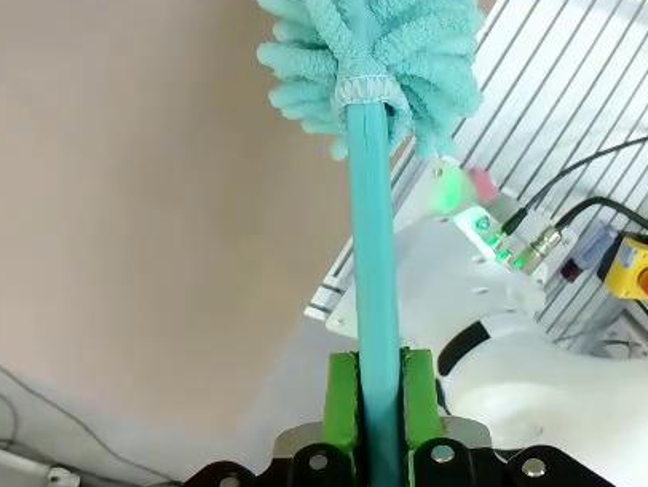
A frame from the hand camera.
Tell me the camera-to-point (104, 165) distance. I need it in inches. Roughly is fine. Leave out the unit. 16
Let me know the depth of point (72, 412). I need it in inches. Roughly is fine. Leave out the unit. 64
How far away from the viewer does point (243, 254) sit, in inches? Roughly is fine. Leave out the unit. 18
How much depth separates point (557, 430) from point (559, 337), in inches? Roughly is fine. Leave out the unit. 15
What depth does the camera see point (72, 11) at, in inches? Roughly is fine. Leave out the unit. 14
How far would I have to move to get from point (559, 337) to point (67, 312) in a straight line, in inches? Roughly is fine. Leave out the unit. 25
